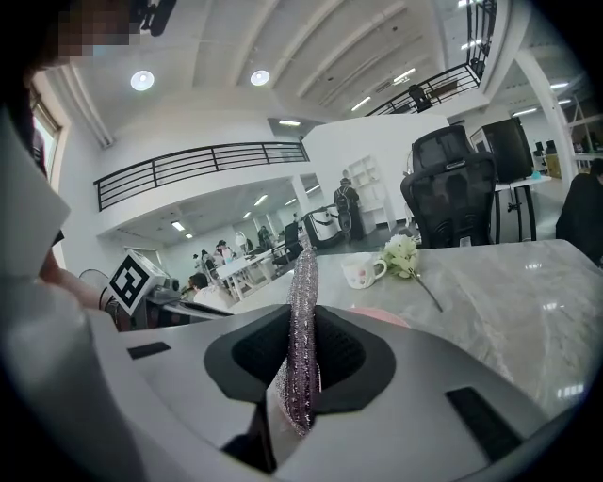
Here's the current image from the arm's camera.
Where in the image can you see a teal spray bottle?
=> Can't see any teal spray bottle.
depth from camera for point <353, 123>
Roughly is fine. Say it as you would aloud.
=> Three hundred three centimetres.
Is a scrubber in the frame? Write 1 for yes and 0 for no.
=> 1
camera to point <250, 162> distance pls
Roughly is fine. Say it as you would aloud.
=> Three hundred forty-seven centimetres.
